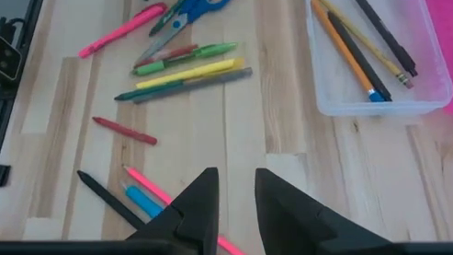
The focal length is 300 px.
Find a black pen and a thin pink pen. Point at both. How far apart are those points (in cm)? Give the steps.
Black pen: pixel (402, 56), depth ≈ 34.4 cm
Thin pink pen: pixel (155, 10), depth ≈ 41.5 cm
Gap across the image ≈ 31.0 cm
Depth gap = 41.5 − 34.4 = 7.1 cm
Total distance = √(gap across the image² + depth gap²) = √(31.0² + 7.1²) = 31.8 cm
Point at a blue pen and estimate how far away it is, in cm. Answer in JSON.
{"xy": [135, 194], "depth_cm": 31.8}
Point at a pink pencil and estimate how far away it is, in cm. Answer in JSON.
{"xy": [227, 245], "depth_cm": 29.2}
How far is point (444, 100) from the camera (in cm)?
29.6
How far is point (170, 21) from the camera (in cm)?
41.4
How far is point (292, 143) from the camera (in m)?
0.332
